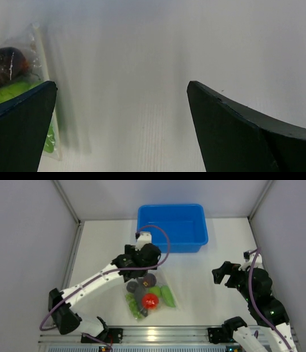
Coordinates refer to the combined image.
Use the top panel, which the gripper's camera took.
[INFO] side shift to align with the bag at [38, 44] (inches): 7.5 to the left
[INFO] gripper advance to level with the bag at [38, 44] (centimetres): 25.4
